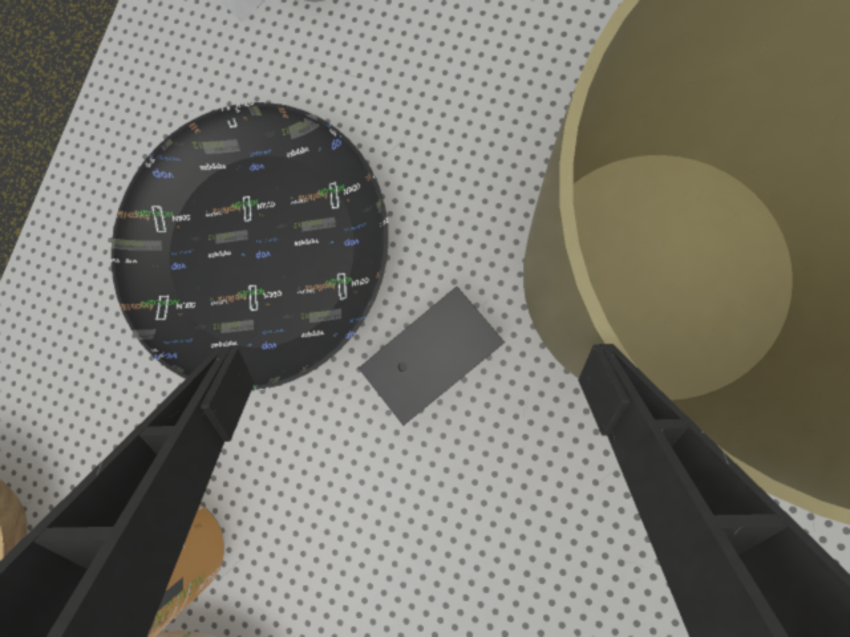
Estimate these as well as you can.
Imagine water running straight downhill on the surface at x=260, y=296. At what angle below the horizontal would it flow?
0°.

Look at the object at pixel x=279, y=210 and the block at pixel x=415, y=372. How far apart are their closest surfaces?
19 millimeters.

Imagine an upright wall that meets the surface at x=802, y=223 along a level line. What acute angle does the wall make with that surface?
6°.

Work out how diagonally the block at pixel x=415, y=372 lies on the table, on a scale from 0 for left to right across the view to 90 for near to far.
39°.

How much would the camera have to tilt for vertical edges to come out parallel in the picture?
83°.

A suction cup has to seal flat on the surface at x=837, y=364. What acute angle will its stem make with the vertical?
84°.

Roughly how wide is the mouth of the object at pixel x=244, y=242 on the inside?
216 millimeters.

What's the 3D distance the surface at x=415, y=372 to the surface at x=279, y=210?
172 millimeters.

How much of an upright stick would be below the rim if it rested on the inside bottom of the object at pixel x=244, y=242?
21 millimeters.

